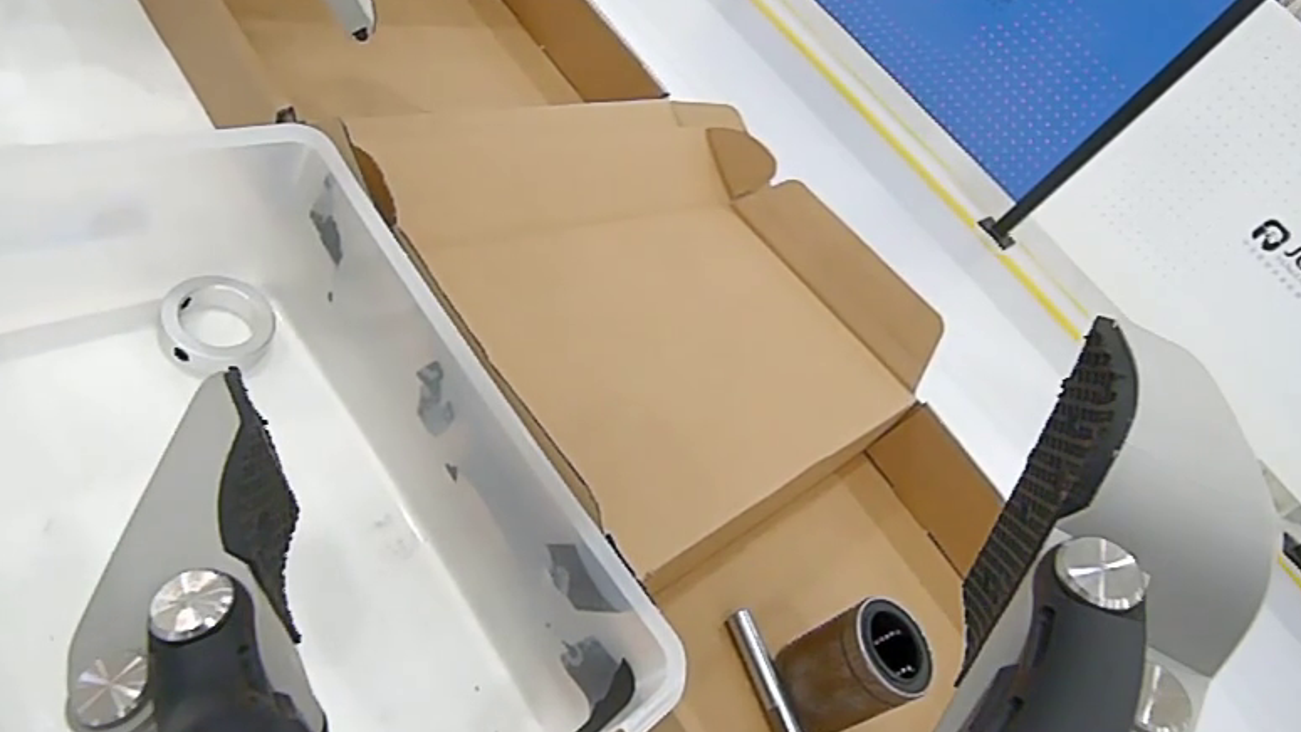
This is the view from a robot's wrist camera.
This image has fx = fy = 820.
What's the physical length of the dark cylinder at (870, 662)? 0.076 m.
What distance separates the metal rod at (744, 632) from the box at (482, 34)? 0.509 m.
